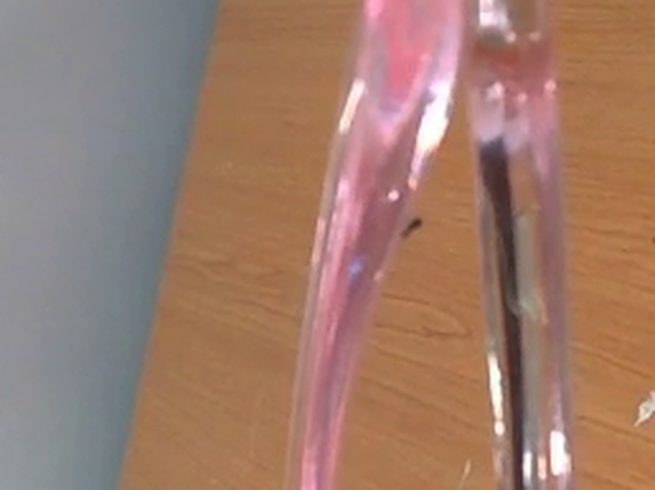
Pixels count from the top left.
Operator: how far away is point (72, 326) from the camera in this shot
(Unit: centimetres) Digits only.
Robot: 73.3
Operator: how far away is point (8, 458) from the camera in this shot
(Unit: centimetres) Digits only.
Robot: 72.5
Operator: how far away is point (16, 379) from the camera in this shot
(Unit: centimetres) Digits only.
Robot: 72.0
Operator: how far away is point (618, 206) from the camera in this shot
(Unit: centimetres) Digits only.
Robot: 34.2
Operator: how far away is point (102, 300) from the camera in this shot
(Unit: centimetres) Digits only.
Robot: 73.9
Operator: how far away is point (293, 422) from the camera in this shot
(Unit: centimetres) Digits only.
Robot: 49.9
